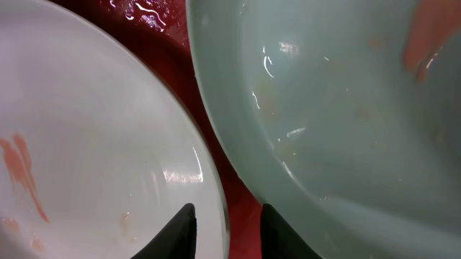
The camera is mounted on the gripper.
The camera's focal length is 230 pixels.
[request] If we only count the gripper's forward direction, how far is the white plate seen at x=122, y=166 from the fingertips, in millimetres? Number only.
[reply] 20
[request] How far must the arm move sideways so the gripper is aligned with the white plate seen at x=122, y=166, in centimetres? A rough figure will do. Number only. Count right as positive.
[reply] -5
